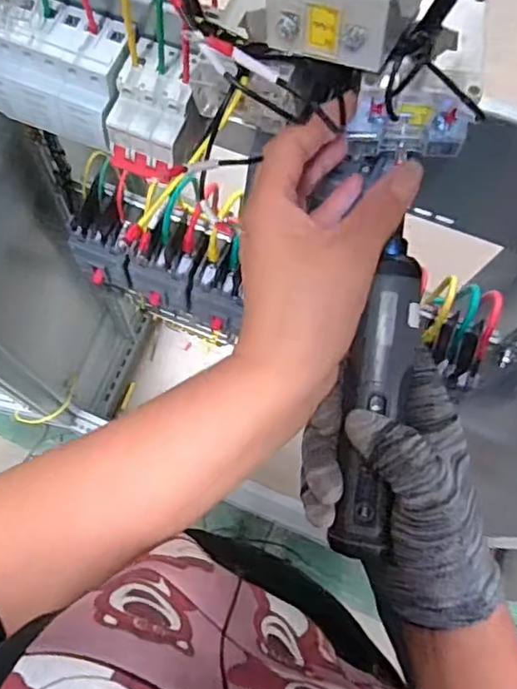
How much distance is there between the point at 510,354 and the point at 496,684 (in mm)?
431

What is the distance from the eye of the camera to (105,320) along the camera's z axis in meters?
1.160

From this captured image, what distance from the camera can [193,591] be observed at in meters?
0.256

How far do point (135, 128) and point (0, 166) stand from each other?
0.810 feet

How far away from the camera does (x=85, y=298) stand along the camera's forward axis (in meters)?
1.000

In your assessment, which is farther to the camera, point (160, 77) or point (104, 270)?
point (104, 270)

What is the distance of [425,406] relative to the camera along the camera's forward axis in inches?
12.85

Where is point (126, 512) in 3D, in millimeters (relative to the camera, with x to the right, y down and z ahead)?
(-62, 79, 278)

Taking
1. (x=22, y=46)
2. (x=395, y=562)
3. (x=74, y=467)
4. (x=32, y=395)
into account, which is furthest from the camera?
(x=32, y=395)

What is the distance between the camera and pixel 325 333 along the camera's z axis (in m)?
0.289

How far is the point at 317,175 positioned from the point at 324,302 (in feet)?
0.334

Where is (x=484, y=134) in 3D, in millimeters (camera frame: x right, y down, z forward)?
(259, -247, 748)

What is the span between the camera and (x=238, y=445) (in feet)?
0.948

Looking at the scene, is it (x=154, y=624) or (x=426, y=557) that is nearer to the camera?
(x=154, y=624)

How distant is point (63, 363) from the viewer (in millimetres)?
1054

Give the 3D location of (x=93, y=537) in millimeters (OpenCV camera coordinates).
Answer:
(-77, 90, 274)

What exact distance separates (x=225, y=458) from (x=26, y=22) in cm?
33.9

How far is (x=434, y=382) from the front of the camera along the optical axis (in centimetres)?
33.4

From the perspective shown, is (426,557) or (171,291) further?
(171,291)

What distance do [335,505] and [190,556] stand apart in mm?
81

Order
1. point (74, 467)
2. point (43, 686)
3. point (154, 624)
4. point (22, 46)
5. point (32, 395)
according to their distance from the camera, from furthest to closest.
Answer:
point (32, 395) → point (22, 46) → point (74, 467) → point (154, 624) → point (43, 686)

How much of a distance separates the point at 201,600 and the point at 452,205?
67.3 cm

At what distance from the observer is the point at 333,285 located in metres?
0.289
